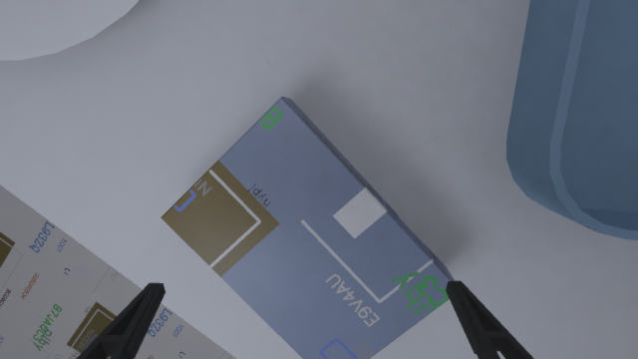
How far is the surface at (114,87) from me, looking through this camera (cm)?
About 17.5 cm.
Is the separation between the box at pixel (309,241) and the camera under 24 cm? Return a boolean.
True
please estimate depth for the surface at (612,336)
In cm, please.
About 17.9 cm.
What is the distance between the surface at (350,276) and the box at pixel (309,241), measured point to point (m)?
About 0.025 m.
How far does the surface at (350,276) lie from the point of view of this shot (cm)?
About 15.7 cm.
